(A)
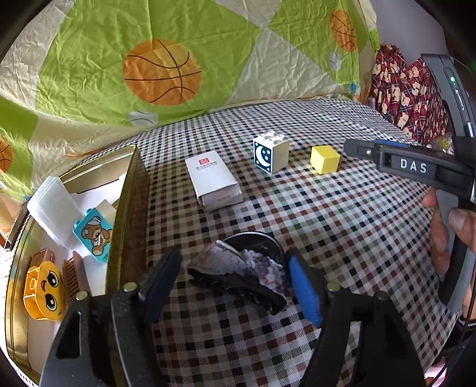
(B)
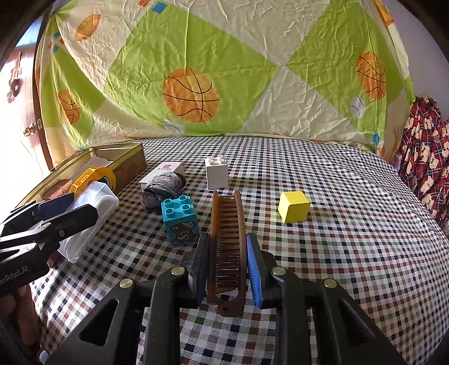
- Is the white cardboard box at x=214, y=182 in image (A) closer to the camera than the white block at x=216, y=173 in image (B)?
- yes
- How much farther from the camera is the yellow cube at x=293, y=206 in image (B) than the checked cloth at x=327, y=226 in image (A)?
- 0.026 meters
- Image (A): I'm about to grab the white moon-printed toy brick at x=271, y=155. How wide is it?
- 0.044 meters
